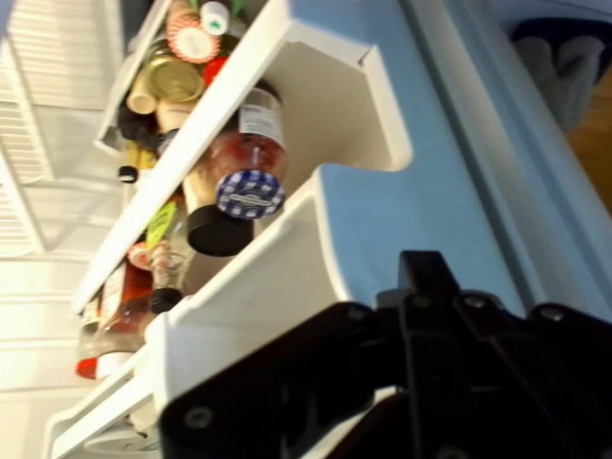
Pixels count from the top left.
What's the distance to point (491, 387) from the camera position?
3.9 inches
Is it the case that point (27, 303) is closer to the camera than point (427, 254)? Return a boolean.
false
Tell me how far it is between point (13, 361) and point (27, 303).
3.4 inches
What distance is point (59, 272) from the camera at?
30.1 inches
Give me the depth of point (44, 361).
27.6 inches
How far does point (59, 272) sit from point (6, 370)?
6.2 inches
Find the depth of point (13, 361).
27.3 inches
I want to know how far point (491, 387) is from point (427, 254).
2.7 inches
